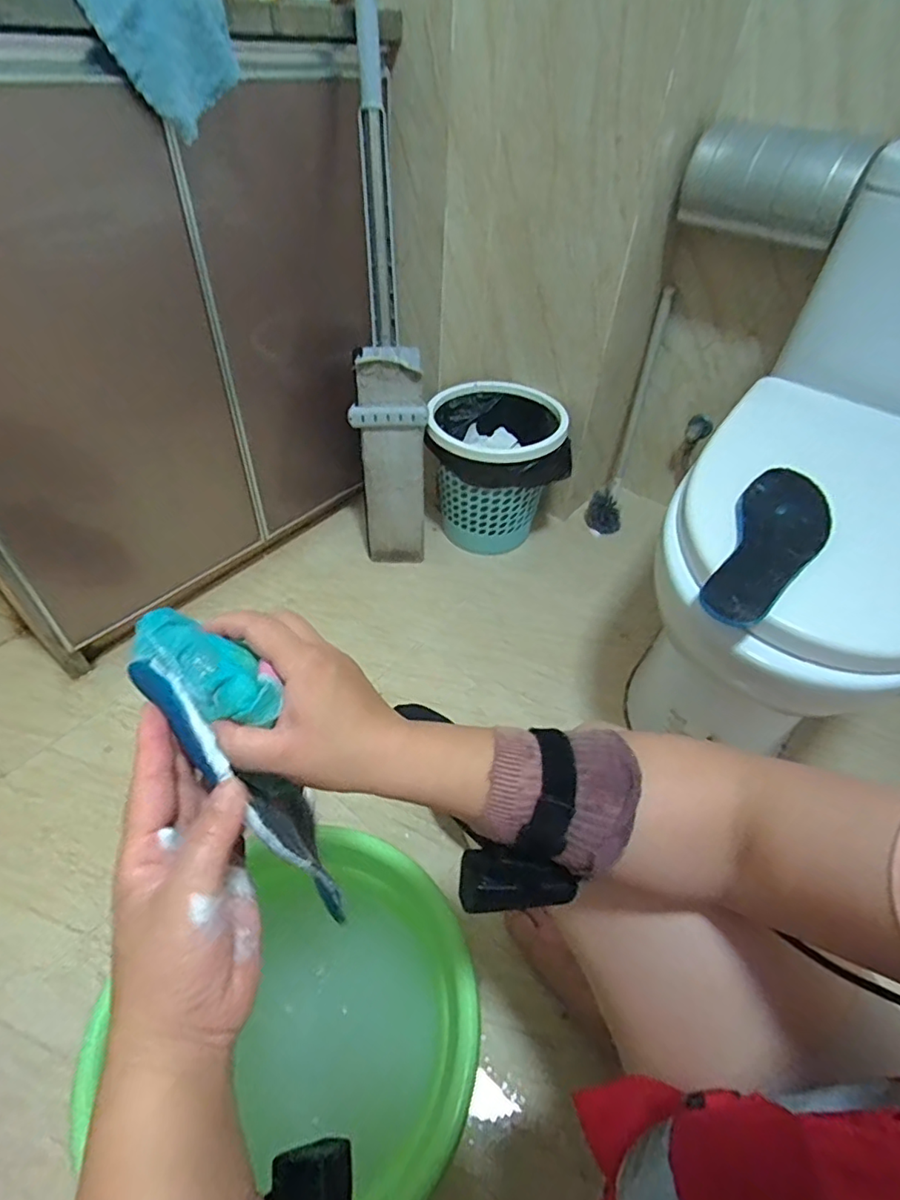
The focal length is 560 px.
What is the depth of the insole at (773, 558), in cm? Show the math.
Edges: (802, 474), (737, 627)
Actual span ≈ 17.9 cm
Span in pixels = √((802 − 737)² + (627 − 474)²) = 166 px
Distance = focal length × actual span ÷ span in pixels = 560 × 17.9 ÷ 166 = 60.4 cm
